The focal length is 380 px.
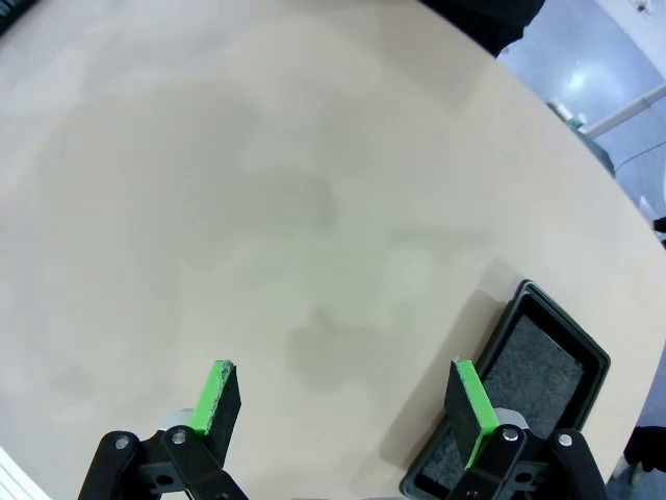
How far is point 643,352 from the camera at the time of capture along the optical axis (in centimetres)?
31.7

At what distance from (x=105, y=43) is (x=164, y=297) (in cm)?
25.4

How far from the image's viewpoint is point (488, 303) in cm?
29.0

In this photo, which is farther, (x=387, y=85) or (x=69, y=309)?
(x=387, y=85)

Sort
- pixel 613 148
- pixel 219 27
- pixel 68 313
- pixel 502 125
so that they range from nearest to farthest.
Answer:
pixel 68 313 < pixel 219 27 < pixel 502 125 < pixel 613 148

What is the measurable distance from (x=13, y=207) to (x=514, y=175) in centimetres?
45.2

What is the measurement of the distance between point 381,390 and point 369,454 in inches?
2.06

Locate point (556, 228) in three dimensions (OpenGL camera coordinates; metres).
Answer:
(0.211, 0.028, -0.313)

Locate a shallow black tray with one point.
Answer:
(517, 401)

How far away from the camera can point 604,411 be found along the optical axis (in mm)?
297

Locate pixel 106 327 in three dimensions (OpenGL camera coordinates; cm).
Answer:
(-16.9, -5.2, -24.0)

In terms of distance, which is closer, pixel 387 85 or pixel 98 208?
pixel 98 208

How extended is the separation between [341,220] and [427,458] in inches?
7.40

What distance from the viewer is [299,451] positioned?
9.83 inches

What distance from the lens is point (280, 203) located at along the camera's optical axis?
27.4 centimetres

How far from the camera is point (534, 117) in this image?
0.330 meters

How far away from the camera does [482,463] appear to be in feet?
0.256

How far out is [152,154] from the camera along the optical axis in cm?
26.3
